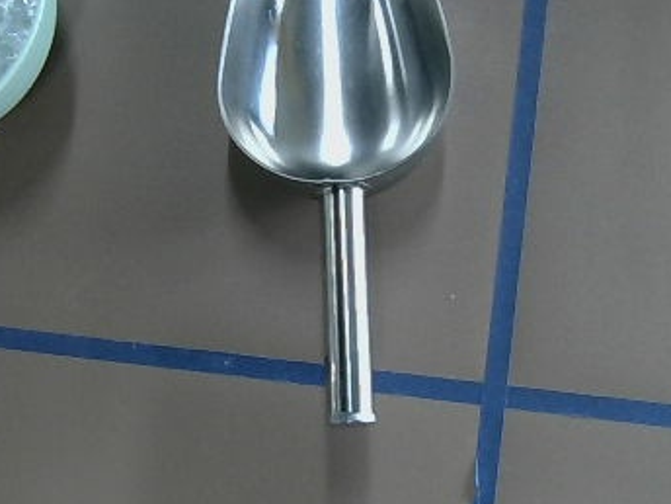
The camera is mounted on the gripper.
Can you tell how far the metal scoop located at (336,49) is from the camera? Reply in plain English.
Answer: From the lens, the metal scoop located at (336,49) is about 0.396 m away.
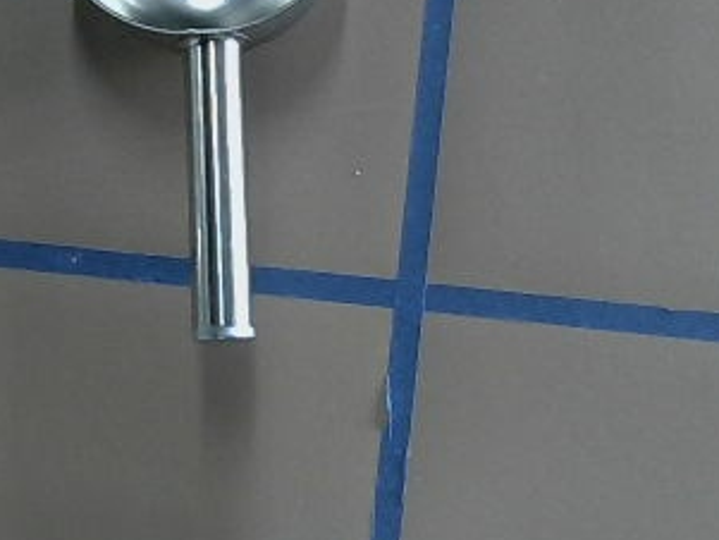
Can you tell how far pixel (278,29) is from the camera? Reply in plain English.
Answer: From the lens, pixel (278,29) is about 0.356 m away.
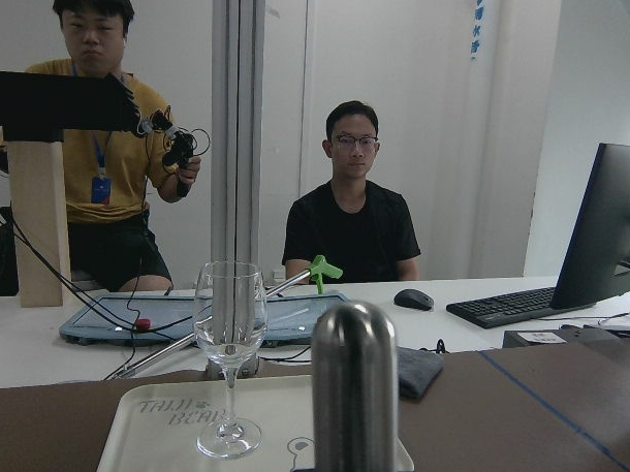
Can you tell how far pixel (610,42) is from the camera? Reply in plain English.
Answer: From the lens, pixel (610,42) is about 2.136 m away.
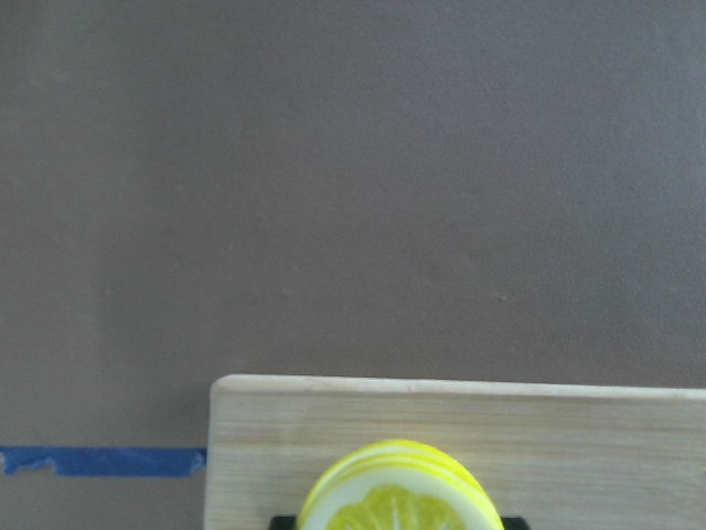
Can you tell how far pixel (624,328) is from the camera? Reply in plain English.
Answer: From the lens, pixel (624,328) is about 0.178 m away.
